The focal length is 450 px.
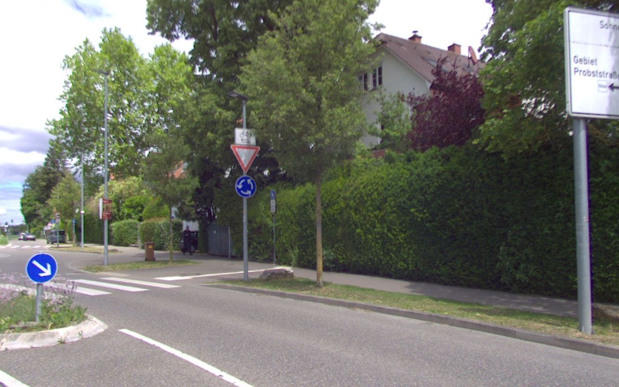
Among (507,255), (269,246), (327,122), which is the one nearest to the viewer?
(327,122)

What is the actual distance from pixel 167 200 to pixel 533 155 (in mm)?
14720

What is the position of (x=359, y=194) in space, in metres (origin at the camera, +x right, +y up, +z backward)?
(1.67, -0.03, -15.18)

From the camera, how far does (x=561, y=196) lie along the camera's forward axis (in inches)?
398

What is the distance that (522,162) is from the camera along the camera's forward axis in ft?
36.0

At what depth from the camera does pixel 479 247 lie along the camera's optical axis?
11514mm

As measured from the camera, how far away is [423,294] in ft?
35.6

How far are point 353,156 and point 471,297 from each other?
4220 millimetres

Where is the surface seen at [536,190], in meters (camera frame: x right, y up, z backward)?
(5.14, 0.05, -10.52)

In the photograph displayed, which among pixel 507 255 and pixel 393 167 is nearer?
pixel 507 255

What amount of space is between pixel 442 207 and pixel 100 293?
9138 millimetres

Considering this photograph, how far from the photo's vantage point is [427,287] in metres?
12.1

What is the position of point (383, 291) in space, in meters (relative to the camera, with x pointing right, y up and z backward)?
(1.85, -2.40, -11.34)

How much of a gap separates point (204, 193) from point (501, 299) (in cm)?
1836

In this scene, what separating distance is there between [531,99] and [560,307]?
3920mm

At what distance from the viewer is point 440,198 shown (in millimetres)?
12559

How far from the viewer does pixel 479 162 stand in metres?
11.8

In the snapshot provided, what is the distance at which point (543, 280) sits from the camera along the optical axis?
10347 millimetres

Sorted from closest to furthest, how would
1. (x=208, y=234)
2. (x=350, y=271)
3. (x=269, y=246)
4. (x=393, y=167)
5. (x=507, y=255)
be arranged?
1. (x=507, y=255)
2. (x=393, y=167)
3. (x=350, y=271)
4. (x=269, y=246)
5. (x=208, y=234)

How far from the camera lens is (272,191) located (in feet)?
65.0

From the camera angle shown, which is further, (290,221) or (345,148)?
(290,221)

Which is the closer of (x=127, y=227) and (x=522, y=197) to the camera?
(x=522, y=197)

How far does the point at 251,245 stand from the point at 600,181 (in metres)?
15.0
